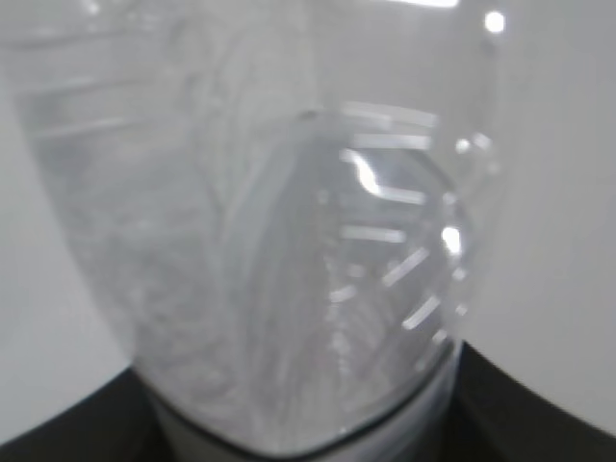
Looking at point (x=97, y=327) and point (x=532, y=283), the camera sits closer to point (x=532, y=283).
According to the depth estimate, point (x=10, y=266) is 304 mm from the camera.
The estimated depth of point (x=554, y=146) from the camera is 326 mm.
